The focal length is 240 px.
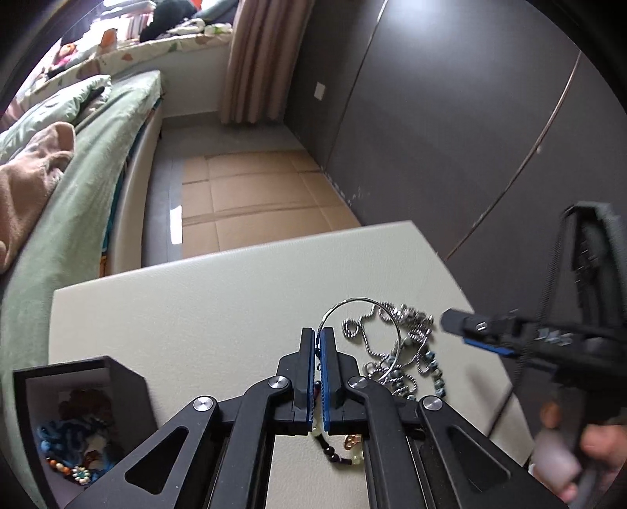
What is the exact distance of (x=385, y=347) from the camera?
7.67 inches

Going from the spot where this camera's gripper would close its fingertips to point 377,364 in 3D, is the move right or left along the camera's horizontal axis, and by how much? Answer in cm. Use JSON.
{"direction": "right", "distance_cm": 5.1}

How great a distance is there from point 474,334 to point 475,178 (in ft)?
1.774

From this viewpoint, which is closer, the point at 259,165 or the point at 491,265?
the point at 491,265

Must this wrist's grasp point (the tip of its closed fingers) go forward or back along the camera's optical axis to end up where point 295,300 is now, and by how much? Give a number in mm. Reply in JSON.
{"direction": "forward", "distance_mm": 71}

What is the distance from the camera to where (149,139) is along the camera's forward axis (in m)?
0.699

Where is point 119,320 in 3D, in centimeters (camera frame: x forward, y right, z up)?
(14.7, -16.1, -3.9)

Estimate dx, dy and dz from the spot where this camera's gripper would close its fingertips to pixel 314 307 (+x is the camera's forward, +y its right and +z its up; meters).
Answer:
(0.071, 0.000, 0.005)

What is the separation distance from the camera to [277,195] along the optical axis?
962mm

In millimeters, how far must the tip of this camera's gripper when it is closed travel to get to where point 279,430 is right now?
68

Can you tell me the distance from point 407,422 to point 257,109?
62.10 inches

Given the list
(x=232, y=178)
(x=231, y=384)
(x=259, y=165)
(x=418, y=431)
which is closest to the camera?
(x=418, y=431)

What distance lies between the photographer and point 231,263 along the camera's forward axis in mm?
207

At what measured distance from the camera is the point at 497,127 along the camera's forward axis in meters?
0.374

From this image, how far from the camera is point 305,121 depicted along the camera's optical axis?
1.184 metres

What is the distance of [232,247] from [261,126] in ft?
3.446

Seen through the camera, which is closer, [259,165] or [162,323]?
[162,323]

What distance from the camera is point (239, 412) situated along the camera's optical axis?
0.062 metres

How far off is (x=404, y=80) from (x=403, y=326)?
2.579 feet

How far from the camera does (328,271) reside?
226 millimetres

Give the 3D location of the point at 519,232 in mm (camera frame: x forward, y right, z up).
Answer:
(407, 473, 92)

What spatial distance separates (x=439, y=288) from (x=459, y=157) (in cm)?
48.0

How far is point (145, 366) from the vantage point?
5.34 inches

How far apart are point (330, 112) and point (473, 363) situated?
1.144 meters

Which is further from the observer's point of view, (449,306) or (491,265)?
(491,265)

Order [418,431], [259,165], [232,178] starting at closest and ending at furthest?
1. [418,431]
2. [232,178]
3. [259,165]

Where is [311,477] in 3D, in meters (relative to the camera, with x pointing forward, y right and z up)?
(0.122, -0.003, -0.142)
